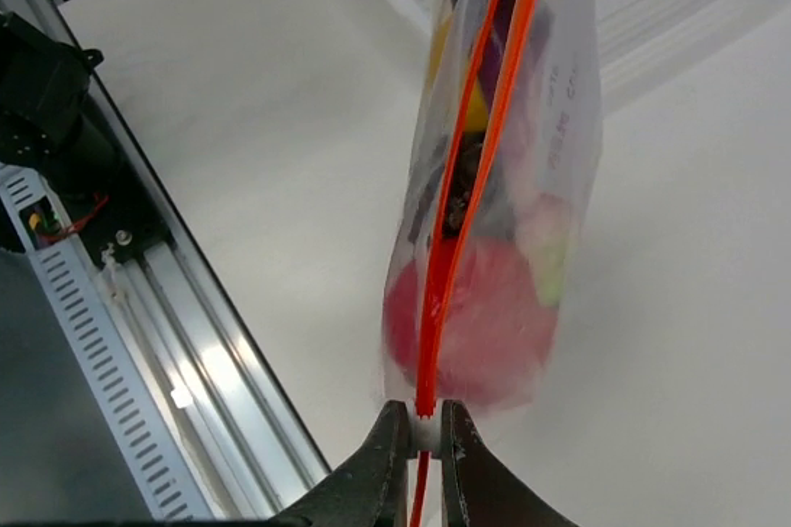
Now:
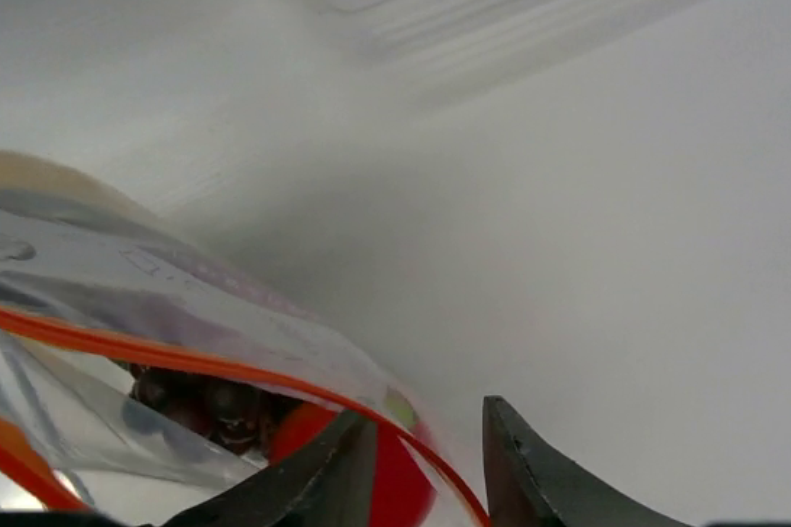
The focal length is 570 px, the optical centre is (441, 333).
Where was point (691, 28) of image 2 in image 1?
[744, 51]
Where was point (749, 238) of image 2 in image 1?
out of view
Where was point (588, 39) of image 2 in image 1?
[658, 76]
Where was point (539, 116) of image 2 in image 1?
[629, 138]
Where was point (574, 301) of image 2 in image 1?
[685, 272]
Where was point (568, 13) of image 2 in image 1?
[638, 61]
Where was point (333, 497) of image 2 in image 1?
on the gripper
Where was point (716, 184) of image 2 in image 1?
out of view
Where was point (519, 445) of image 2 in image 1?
on the gripper
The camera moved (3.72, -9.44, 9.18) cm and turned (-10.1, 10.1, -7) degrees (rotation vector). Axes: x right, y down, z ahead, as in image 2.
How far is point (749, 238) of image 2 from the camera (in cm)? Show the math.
Match in image 1: out of view, so can't triangulate
Depth by eye ≈ 42.9 cm
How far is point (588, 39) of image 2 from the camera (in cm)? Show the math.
Match in image 1: (658, 76)
Lens distortion: small
Corrected for the turn = (658, 76) rotated by (10.1, -10.1, 7) degrees = (600, -12)
Shift in y = -12 - 39 = -51 px
Pixels from centre = -12 - 333 = -345 px
Depth = (focal length × move down - pixels from centre × move ahead) / shift = (570 × (-9.44) - (-345) × 9.18) / (-51) = (-5380.8 - (-3167.1)) / (-51) = -2213.7 / (-51) = 43.4 cm
